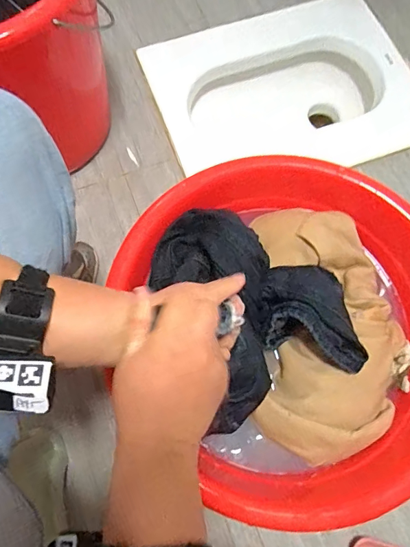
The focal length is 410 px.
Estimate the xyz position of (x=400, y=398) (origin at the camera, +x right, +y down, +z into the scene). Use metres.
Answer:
(0.267, 0.172, 0.575)

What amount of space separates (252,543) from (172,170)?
2.087ft

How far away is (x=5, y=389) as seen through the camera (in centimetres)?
25.5

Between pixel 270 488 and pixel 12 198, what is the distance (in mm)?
432

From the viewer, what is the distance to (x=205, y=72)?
0.88m

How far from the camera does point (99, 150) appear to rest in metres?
0.79

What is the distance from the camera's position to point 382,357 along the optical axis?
0.54 m

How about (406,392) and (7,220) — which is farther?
(406,392)

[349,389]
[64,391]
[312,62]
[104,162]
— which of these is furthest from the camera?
[312,62]

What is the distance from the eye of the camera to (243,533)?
61.4cm

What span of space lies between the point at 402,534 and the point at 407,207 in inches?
18.63

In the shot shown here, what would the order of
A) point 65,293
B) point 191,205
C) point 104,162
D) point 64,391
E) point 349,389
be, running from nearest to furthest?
point 65,293, point 349,389, point 191,205, point 64,391, point 104,162

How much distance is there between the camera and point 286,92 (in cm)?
96.4

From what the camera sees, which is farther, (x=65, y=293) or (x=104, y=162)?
(x=104, y=162)

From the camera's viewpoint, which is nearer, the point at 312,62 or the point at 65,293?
the point at 65,293

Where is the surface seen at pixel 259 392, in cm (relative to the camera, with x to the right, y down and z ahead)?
(7.2, 15.8, 54.8)

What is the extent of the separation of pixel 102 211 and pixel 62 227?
1.272 ft

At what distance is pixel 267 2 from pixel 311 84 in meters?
0.22

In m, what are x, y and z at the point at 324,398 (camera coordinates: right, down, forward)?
(0.153, 0.161, 0.534)

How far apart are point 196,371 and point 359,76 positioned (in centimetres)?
92.1

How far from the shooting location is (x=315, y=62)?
94.5 cm

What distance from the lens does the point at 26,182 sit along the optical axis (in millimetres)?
327

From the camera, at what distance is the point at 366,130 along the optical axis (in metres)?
0.86
